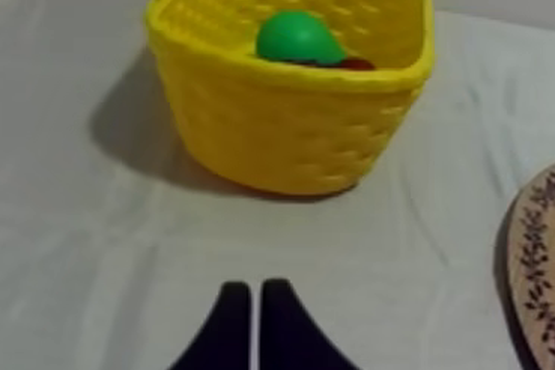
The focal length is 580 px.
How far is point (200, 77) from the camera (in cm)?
33.3
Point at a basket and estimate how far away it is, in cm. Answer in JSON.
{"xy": [294, 110], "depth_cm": 32.9}
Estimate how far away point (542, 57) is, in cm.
57.4
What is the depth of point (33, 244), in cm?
34.5
